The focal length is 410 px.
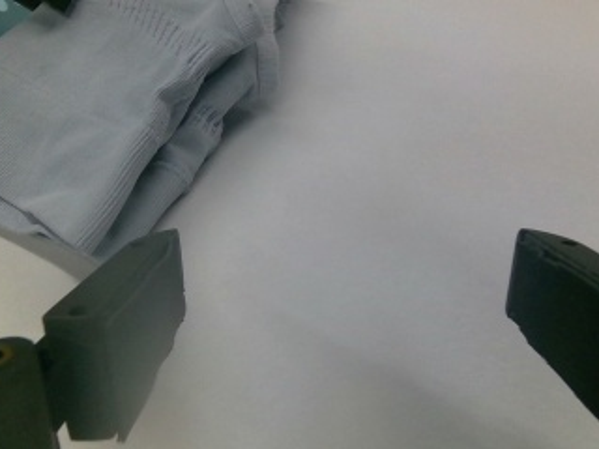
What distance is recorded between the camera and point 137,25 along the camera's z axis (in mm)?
215

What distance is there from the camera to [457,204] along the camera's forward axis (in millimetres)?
185

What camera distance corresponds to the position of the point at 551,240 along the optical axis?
0.089 meters

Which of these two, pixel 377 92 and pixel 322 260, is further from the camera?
pixel 377 92

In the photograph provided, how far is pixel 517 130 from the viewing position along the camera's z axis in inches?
8.45

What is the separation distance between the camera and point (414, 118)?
22.8 centimetres

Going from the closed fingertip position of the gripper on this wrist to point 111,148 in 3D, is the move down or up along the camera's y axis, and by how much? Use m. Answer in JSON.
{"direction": "up", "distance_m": 0.040}

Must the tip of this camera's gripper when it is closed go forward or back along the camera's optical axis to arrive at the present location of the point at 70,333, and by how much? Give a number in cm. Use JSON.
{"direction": "back", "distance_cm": 5.0}

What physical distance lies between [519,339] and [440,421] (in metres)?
0.042

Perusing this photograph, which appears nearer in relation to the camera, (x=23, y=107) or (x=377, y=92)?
(x=23, y=107)

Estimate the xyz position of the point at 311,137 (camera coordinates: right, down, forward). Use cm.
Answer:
(0.7, -4.8, 22.5)

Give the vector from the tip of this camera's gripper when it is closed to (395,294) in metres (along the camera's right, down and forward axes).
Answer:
(0.026, 0.021, 0.046)

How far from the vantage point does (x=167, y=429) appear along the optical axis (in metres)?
0.134

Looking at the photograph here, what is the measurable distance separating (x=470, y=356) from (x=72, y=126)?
0.664ft

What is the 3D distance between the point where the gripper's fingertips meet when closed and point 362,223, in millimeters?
73

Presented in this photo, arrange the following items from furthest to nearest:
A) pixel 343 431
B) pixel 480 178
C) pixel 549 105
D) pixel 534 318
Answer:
pixel 549 105 → pixel 480 178 → pixel 343 431 → pixel 534 318

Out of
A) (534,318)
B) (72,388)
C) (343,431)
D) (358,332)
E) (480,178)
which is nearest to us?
(72,388)

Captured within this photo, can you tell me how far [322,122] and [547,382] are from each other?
0.543ft

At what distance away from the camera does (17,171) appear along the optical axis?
194 mm

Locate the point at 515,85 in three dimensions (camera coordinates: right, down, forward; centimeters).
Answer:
(13.1, -8.4, 24.2)

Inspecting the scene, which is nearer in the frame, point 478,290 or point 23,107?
point 478,290

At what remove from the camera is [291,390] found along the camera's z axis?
0.138 meters

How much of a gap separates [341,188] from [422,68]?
12.1 centimetres

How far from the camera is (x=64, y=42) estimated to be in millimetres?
226

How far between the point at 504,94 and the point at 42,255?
0.853 feet

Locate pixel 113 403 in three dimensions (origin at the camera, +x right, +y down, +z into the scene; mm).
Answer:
(-30, 29, 66)

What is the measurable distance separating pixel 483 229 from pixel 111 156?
16.6cm
